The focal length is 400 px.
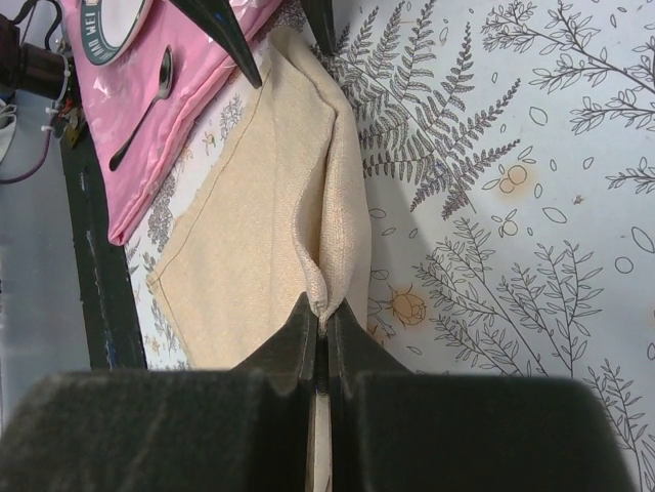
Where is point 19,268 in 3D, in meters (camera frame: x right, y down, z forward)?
(-0.546, 0.031, 0.704)

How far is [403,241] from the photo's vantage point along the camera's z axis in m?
0.217

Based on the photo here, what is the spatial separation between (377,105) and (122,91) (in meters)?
0.351

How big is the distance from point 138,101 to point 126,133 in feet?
0.132

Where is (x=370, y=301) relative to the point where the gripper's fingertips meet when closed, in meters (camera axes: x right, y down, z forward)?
(0.026, 0.010, 0.078)

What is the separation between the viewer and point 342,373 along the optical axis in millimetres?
77

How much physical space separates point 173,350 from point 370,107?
0.268 metres

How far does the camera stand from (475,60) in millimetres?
197

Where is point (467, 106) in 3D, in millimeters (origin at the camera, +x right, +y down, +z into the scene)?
(69, -71, 198)

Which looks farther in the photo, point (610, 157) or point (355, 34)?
point (355, 34)

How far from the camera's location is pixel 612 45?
0.161 meters

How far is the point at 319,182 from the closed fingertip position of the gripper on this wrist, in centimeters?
6.7

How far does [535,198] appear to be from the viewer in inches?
6.93

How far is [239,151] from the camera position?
0.308m

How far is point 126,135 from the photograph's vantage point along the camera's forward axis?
44.0cm

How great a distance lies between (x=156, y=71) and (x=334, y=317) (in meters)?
0.383

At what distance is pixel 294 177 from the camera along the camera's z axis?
25.0cm

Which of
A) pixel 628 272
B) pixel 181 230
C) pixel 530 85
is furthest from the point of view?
pixel 181 230

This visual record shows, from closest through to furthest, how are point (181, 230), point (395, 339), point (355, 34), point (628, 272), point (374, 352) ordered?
point (374, 352) → point (628, 272) → point (395, 339) → point (355, 34) → point (181, 230)

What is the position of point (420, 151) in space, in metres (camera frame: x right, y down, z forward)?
(0.049, -0.053, 0.214)

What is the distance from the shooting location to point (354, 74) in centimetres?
24.5

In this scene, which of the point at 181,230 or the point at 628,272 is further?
the point at 181,230

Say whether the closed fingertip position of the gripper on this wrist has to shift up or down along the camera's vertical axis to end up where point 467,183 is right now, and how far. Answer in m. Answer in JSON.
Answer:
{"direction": "up", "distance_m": 0.052}

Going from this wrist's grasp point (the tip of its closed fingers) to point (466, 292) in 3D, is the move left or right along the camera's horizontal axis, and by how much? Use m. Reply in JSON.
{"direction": "right", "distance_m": 0.068}

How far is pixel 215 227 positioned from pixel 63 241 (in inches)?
14.50

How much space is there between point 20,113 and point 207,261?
0.710 m

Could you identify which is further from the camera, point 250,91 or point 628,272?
point 250,91
